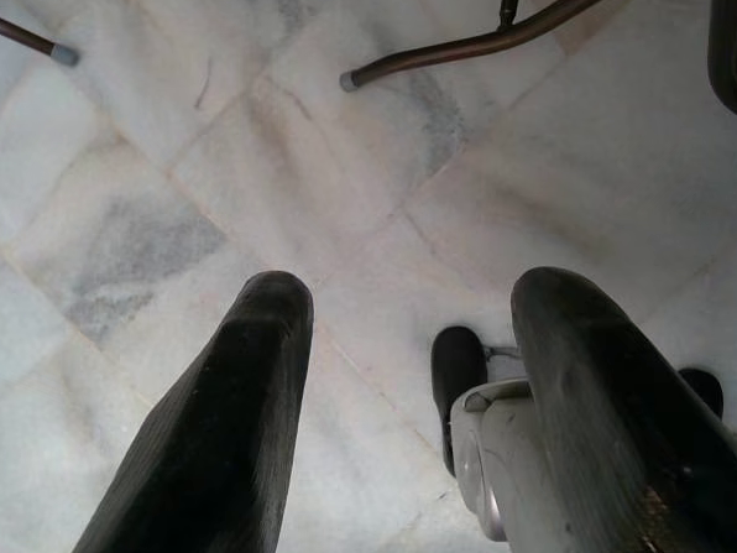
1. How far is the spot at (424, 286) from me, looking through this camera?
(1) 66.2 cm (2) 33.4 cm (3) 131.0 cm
1
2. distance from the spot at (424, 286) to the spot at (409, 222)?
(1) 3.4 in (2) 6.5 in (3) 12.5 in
1
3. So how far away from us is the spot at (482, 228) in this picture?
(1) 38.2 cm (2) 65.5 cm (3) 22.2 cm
2
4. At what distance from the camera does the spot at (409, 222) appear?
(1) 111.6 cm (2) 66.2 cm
2
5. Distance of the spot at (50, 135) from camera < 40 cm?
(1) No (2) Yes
1
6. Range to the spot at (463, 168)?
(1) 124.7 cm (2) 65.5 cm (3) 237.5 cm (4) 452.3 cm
2
